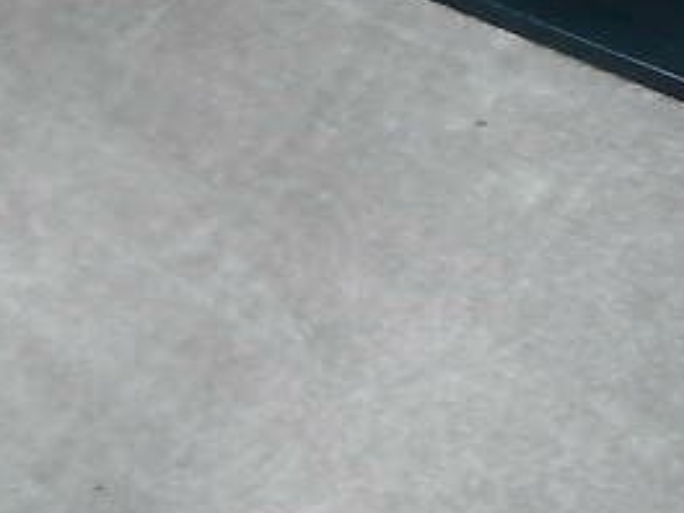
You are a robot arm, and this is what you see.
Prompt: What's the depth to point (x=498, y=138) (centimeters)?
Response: Point (x=498, y=138) sits 32.5 cm from the camera.

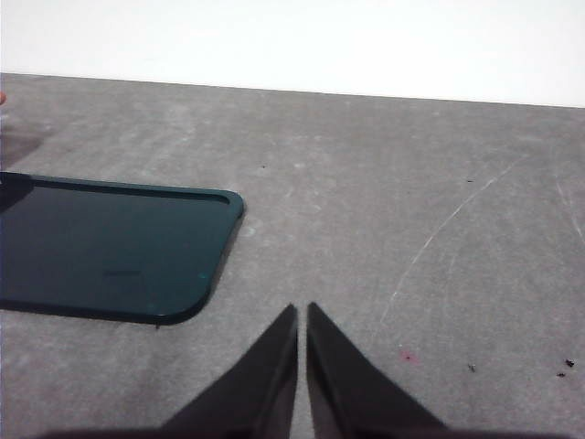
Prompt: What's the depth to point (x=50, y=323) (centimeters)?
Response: Point (x=50, y=323) sits 26.4 cm from the camera.

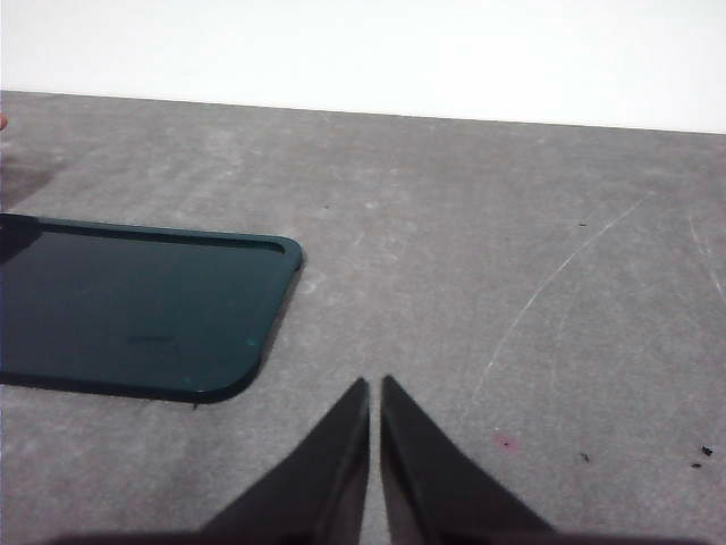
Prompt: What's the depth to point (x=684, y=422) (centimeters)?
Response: Point (x=684, y=422) sits 26.5 cm from the camera.

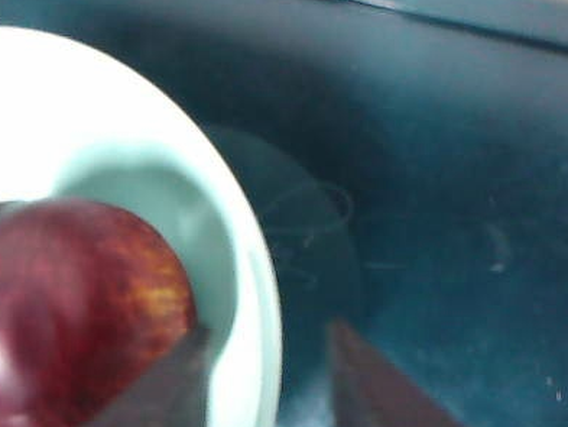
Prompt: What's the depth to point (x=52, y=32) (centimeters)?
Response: Point (x=52, y=32) sits 17.8 cm from the camera.

